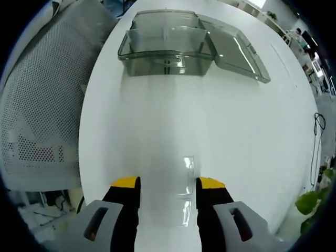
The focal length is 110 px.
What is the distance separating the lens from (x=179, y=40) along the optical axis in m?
0.157

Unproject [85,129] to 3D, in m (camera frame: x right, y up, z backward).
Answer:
(-0.118, -0.001, -0.127)

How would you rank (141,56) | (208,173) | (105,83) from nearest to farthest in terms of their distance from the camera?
(141,56) < (208,173) < (105,83)

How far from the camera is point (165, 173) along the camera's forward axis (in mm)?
120

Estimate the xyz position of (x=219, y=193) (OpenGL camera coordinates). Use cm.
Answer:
(3.9, -5.0, -6.8)

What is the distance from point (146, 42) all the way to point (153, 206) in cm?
25.7

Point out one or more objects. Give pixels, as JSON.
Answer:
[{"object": "clear divider", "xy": [187, 181]}, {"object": "box", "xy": [167, 49]}]

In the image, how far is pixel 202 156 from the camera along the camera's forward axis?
0.123 meters

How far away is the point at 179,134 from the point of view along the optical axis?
0.419 feet

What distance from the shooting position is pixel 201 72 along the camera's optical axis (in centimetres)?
13.2

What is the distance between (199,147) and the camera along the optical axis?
12.5cm

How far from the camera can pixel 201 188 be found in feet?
0.259

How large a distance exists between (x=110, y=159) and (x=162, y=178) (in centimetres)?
6.8

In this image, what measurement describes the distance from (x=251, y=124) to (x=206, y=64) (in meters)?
0.107

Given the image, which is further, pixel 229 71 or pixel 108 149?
pixel 229 71

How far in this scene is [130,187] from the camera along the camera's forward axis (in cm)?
8.2

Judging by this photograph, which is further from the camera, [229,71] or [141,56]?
[229,71]

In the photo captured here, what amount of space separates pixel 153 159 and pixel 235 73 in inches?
7.33
